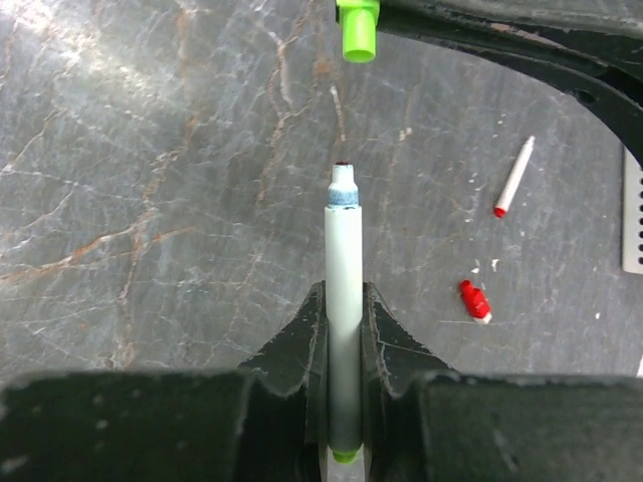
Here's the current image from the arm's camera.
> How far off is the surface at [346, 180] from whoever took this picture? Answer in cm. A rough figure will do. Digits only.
10
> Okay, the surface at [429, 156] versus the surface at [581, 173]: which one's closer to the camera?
surface at [429, 156]
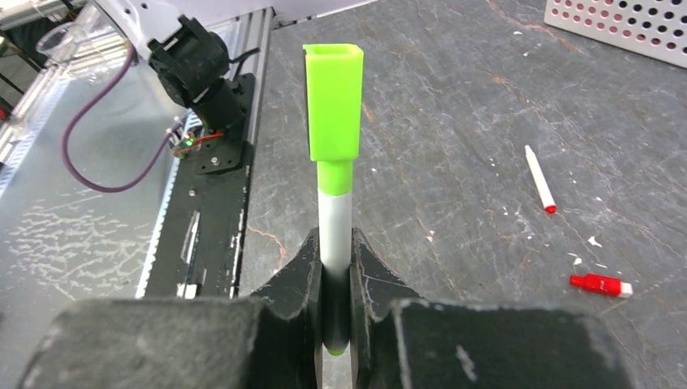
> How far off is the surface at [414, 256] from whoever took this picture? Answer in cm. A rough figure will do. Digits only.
35
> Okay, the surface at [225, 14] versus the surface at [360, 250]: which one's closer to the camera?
surface at [360, 250]
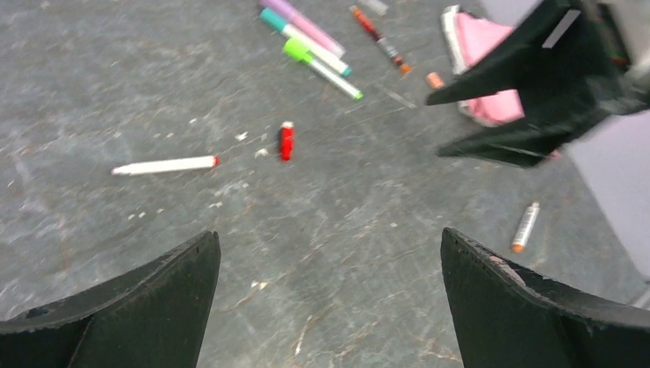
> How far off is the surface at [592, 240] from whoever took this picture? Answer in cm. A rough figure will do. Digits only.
59
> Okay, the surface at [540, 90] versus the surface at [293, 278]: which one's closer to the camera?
surface at [540, 90]
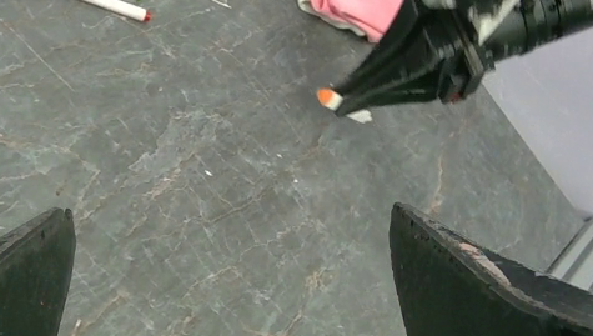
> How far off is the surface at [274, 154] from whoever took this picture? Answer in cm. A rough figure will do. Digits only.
44
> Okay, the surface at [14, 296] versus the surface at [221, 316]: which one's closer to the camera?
surface at [14, 296]
